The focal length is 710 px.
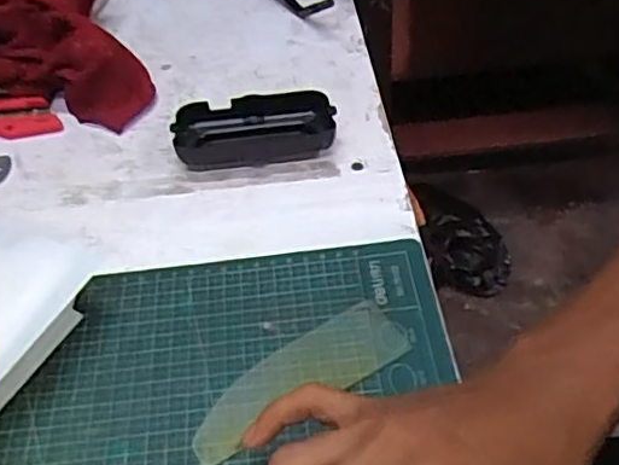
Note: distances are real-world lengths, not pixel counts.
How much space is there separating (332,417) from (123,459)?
4.43 inches

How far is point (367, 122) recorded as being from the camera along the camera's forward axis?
536 mm

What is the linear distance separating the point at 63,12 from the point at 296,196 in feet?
0.862

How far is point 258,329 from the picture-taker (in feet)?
1.333

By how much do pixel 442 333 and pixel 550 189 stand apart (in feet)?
4.090

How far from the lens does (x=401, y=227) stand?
45.6 cm

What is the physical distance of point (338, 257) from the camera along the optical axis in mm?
437

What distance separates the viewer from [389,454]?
28.0 centimetres

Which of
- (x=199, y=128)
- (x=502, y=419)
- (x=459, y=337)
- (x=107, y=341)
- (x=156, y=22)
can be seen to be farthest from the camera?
(x=459, y=337)

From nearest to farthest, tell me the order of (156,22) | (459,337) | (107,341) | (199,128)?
(107,341) < (199,128) < (156,22) < (459,337)

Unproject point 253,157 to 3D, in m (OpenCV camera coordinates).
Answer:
(-0.040, -0.054, 0.510)

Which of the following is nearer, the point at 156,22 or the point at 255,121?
the point at 255,121

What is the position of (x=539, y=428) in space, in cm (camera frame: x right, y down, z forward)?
(9.3, 7.9, 29.2)

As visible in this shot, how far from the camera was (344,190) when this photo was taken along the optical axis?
19.19 inches

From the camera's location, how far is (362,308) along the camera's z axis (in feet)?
1.347

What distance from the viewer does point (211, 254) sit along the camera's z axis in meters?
0.455

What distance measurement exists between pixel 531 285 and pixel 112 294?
1.052 m

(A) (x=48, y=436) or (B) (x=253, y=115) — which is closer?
(A) (x=48, y=436)

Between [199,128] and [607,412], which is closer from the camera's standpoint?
[607,412]

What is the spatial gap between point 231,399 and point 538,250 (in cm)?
111.0

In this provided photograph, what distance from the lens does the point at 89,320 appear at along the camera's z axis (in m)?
0.420

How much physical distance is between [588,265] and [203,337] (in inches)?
44.68

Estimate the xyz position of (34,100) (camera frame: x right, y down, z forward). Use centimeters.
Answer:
(-22.4, -10.7, 57.4)
